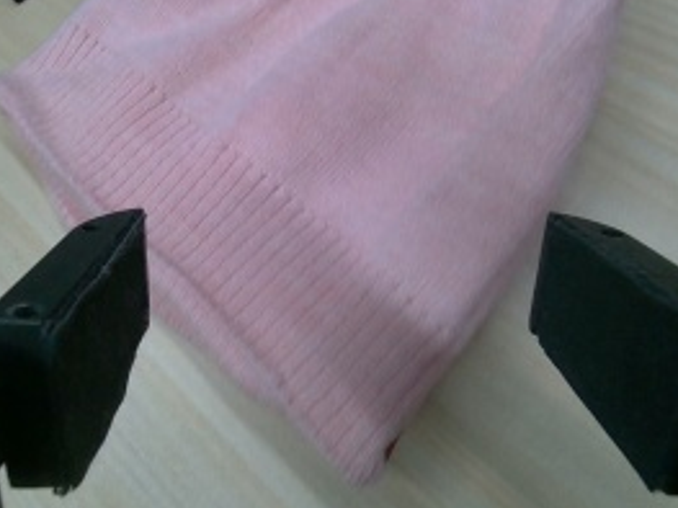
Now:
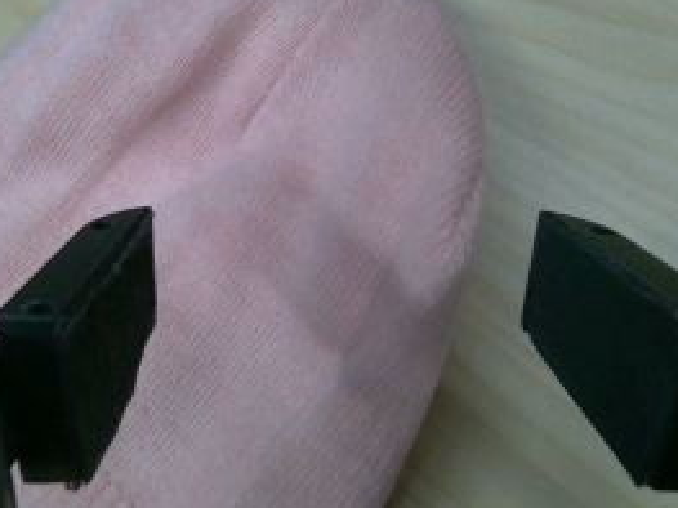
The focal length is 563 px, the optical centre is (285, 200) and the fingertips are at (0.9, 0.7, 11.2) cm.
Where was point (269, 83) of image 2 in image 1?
out of view
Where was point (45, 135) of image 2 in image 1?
out of view
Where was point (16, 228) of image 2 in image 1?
[216, 32]
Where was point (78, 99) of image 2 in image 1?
out of view
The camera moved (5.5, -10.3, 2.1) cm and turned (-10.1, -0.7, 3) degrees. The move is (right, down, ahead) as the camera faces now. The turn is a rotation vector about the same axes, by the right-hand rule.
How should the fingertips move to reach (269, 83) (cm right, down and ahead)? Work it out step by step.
Match in image 1: out of view, so can't triangulate
Depth ≈ 15.3 cm
Right of the camera = (x - centre x) * depth / focal length = (269 - 285) * 15.3 / 563 = -0.4 cm
Down from the camera = (y - centre y) * depth / focal length = (83 - 200) * 15.3 / 563 = -3.2 cm
From the fingertips = (right, down, depth) - fingertips = (-0.4, -3.2, 15.3) - (0.9, 0.7, 11.2) = (-1.3, -3.9, 4.1) cm
Between the fingers? no
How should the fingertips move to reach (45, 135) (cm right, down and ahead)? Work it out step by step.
Match in image 1: out of view, so can't triangulate
Depth ≈ 16.2 cm
Right of the camera = (x - centre x) * depth / focal length = (45 - 285) * 16.2 / 563 = -6.9 cm
Down from the camera = (y - centre y) * depth / focal length = (135 - 200) * 16.2 / 563 = -1.9 cm
From the fingertips = (right, down, depth) - fingertips = (-6.9, -1.9, 16.2) - (0.9, 0.7, 11.2) = (-7.8, -2.6, 5.0) cm
Between the fingers? no
